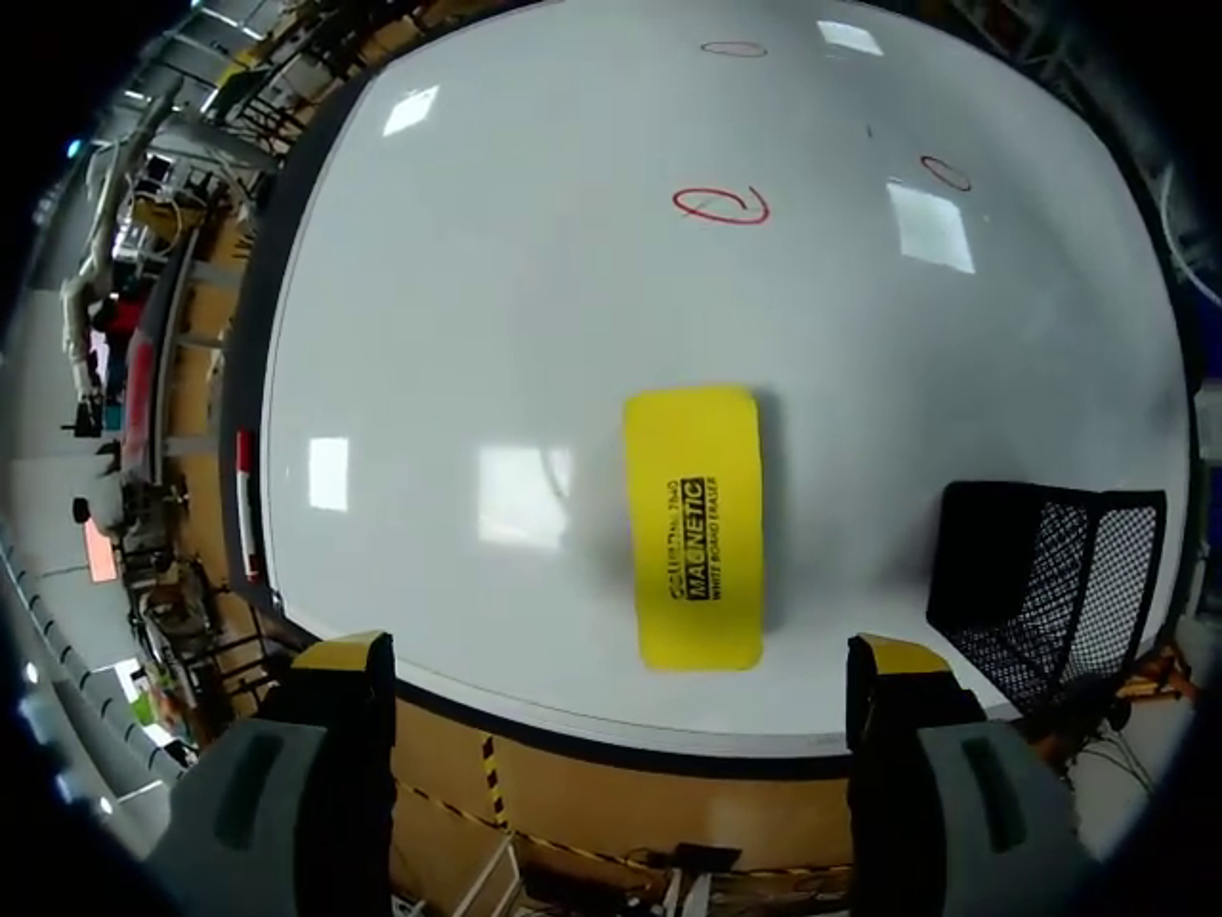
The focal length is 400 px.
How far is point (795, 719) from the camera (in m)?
0.16
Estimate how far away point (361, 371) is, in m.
0.21
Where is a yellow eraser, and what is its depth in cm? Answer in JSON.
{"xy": [694, 438], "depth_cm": 14.1}
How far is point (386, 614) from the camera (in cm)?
21.1
